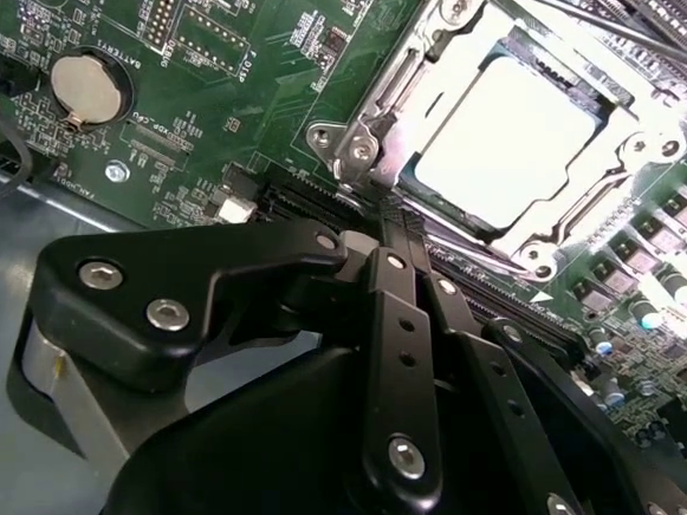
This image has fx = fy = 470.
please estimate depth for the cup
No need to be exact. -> no cup in view
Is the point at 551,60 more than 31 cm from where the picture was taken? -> no
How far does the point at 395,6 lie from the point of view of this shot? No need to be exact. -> around 13 cm
